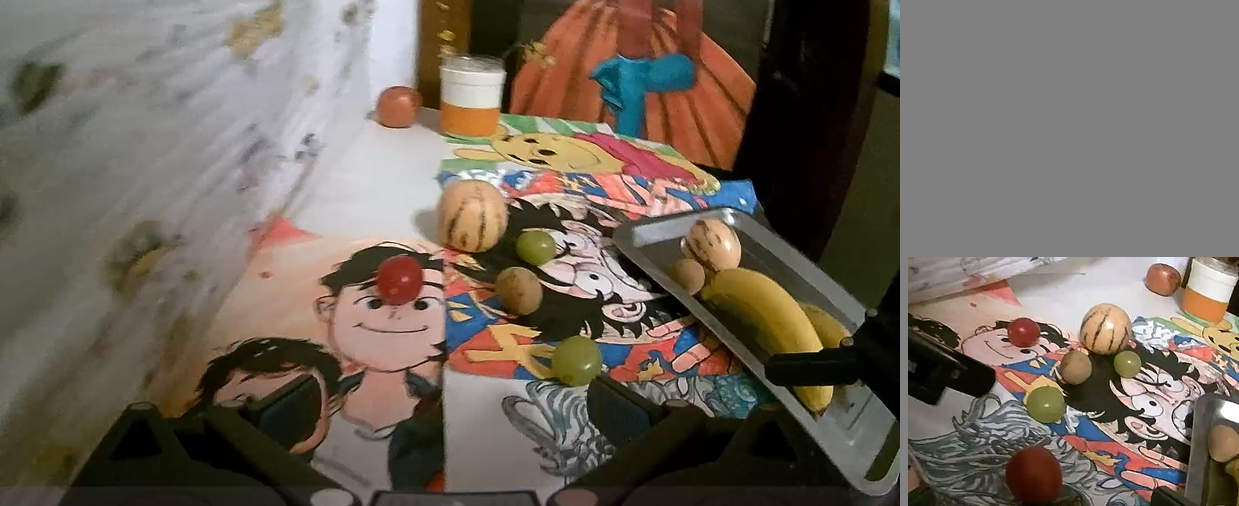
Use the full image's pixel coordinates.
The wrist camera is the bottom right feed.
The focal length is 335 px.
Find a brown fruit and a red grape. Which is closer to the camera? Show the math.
Brown fruit: at (1076, 366), depth ≈ 27.0 cm
Red grape: at (1022, 332), depth ≈ 31.0 cm
Depths: 27.0 < 31.0
Closer: brown fruit
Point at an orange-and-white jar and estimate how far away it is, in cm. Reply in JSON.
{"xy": [1212, 289], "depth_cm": 46.8}
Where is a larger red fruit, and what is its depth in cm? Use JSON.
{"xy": [1034, 475], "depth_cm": 16.7}
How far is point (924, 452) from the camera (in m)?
0.191
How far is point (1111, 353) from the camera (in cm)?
33.0
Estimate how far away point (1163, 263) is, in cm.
61.4
